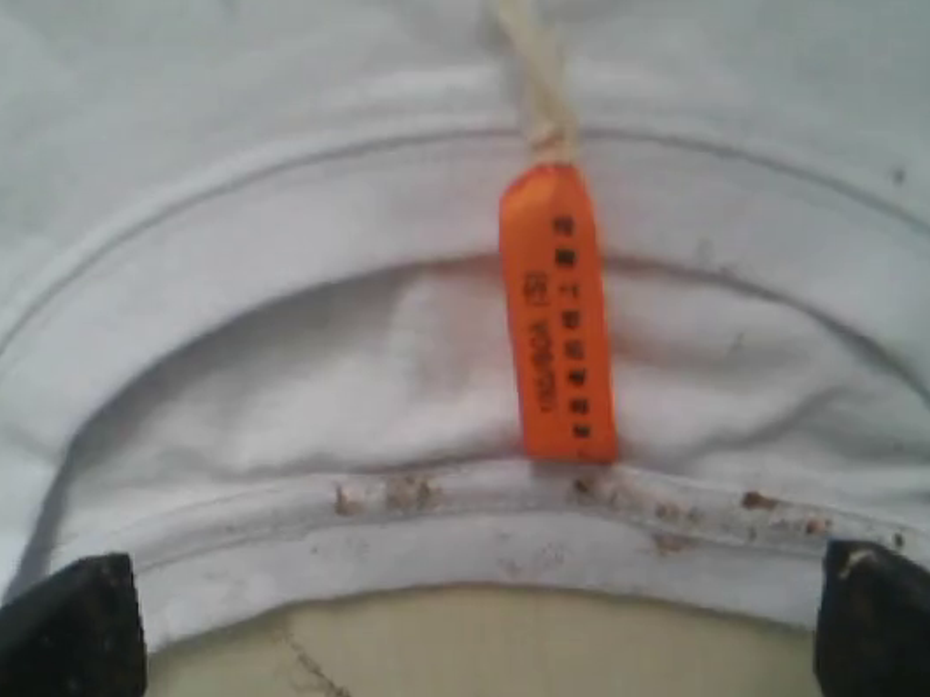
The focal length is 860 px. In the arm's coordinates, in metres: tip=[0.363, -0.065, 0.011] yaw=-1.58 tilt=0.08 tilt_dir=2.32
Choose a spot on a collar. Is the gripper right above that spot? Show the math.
Collar: pixel (436, 508)
Going straight down, the gripper lands at: (486, 514)
Error right in the image: about -0.008 m
Error up in the image: about 0.001 m
Image right, in the arm's axes = (cos(yaw), sin(yaw)) = (cos(-1.58), sin(-1.58)) = (-0.009, -1.000)
Image up, in the arm's axes = (-sin(yaw), cos(yaw)) = (1.000, -0.009)
Move = error right * image right + error up * image up = -0.008 * (-0.009, -1.000) + 0.001 * (1.000, -0.009) = (0.001, 0.008) m
Target = tip + move = (0.363, -0.065) + (0.001, 0.008) = (0.364, -0.057) m
Length of the move = sqrt(0.001^2 + 0.008^2) = 0.008 m
Lined up (within 0.02 m)? 0.008 < 0.02, so yes
